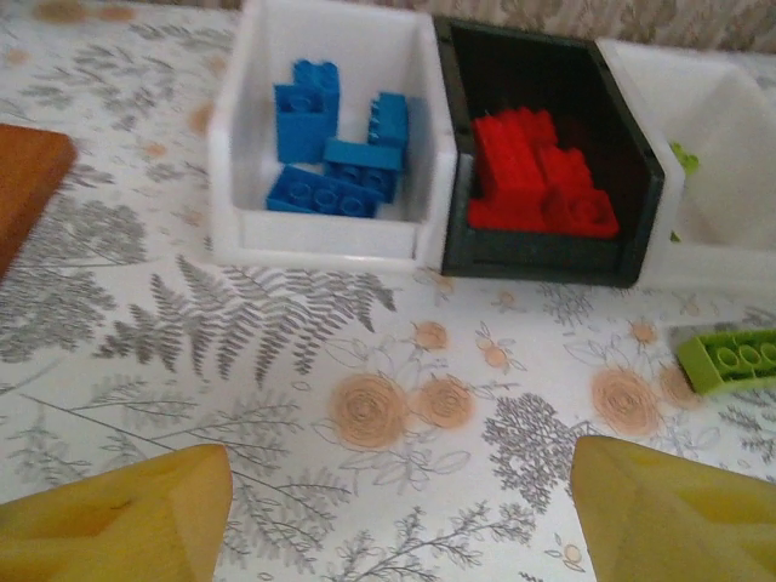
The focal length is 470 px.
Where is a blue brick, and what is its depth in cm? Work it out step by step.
Pixel: (300, 190)
Edge pixels: (273, 187), (381, 196)
Span in the image = sqrt((381 - 273)**2 + (196 - 187)**2) = 108 px
Real span ~ 6.5 cm
Distance = focal length * real span / span in the image = 470 * 6.5 / 108 = 28.3 cm
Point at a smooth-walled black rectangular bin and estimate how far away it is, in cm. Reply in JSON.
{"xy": [497, 69], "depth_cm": 34.1}
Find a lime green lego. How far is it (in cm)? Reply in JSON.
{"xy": [734, 360], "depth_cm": 27.1}
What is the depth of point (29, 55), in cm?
34.5
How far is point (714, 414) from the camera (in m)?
0.272
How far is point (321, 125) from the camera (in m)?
0.296
